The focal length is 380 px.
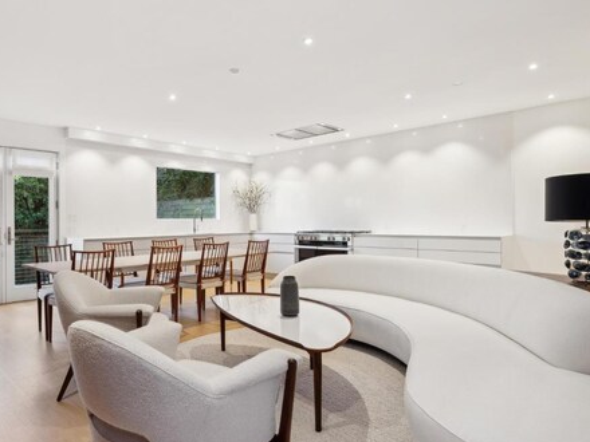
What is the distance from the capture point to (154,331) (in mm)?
1865

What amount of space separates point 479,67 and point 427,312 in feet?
8.60

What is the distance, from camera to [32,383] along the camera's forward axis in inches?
103

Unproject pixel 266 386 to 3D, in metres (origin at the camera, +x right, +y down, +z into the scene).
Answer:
(-0.12, 0.67, 1.53)

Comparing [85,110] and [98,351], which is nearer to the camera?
[98,351]

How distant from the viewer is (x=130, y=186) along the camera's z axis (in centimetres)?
664

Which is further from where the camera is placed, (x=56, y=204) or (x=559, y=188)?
(x=56, y=204)

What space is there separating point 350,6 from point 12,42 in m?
2.78

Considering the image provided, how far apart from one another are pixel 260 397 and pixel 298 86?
365cm

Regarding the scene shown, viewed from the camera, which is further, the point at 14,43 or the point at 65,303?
the point at 14,43

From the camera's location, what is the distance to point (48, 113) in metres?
4.91

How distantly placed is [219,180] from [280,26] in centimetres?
564

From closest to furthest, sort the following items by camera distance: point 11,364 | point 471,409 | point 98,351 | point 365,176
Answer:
1. point 98,351
2. point 471,409
3. point 11,364
4. point 365,176

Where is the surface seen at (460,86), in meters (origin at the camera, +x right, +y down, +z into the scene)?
(1.88, -1.56, 4.68)

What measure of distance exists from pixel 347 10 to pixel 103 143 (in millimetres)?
4999

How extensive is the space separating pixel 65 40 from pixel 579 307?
4018 mm

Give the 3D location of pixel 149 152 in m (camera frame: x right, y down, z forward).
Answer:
(-2.79, -1.32, 6.96)

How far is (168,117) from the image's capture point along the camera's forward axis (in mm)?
5383

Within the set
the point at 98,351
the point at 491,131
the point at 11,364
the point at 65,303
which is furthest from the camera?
the point at 491,131

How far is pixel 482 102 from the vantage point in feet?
17.7

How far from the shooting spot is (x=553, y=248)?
221 inches

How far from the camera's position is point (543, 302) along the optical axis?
7.88ft

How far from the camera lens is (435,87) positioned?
4687mm
